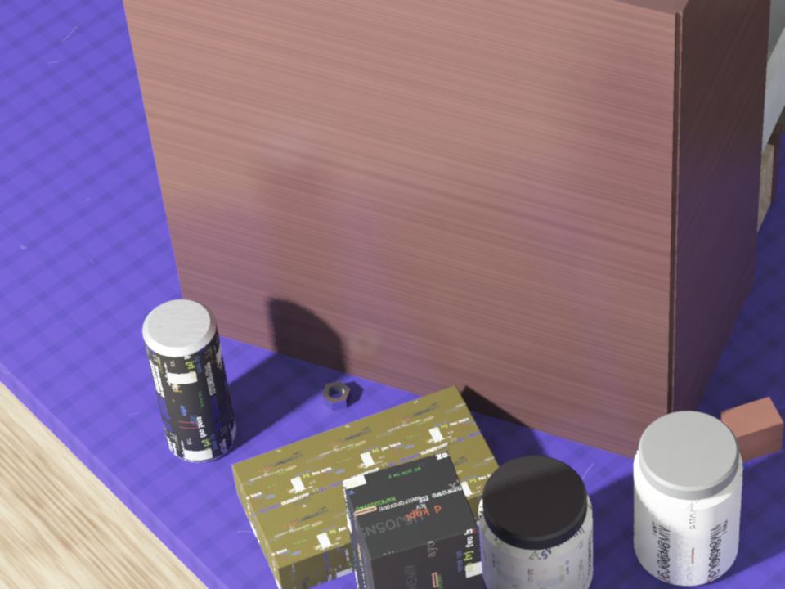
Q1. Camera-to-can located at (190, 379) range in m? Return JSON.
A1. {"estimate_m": 1.84}

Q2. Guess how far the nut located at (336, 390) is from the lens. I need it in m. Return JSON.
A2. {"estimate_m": 1.95}

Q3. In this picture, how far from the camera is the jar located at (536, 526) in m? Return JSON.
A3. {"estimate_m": 1.74}

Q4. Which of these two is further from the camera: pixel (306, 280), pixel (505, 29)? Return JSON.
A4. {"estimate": "pixel (306, 280)"}

